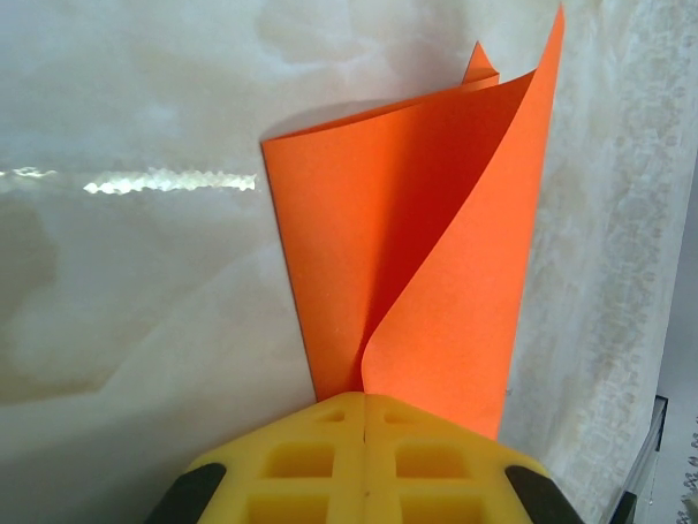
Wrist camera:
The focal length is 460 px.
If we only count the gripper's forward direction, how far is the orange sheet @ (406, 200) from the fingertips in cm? 1.8 cm
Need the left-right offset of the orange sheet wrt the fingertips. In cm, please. 0.8 cm to the right
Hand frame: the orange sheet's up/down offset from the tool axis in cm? 4.1 cm up
